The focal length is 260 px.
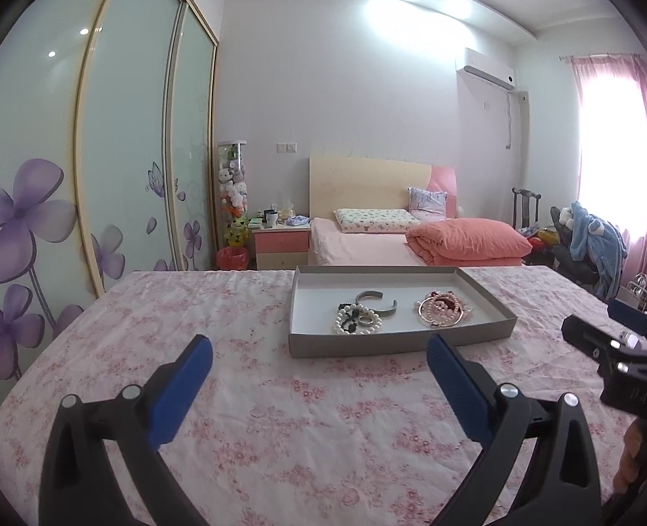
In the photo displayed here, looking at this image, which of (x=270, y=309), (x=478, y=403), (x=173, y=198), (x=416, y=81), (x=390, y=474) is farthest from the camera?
(x=416, y=81)

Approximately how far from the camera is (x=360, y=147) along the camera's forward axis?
2217mm

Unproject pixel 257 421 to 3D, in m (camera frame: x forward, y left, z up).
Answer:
(0.202, 0.060, -0.146)

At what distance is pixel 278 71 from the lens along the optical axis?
1.873 m

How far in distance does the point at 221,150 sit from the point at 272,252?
39.34 inches

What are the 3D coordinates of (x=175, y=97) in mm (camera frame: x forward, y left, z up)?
(1202, 938, 1059)

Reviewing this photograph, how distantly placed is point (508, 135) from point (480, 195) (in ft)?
3.052

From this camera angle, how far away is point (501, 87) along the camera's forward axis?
2036 millimetres

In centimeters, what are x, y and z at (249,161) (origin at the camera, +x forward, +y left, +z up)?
(214.6, 66.4, 91.3)

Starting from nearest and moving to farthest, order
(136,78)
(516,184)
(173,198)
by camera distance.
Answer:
(136,78) < (173,198) < (516,184)

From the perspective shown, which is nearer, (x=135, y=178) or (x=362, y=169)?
(x=135, y=178)

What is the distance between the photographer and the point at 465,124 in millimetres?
2203

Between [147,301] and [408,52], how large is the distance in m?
2.914

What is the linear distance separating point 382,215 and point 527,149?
2.250 meters

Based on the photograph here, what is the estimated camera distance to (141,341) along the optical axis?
0.934 ft

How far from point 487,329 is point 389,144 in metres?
2.314

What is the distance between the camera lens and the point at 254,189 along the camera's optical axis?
2.239 meters

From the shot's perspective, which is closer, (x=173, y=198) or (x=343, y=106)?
(x=173, y=198)

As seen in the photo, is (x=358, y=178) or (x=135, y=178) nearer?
(x=135, y=178)

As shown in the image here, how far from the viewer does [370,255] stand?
152.0 cm

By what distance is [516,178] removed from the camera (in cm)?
247.3

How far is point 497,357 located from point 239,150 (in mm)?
2196

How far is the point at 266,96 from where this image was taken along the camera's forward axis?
195.1cm
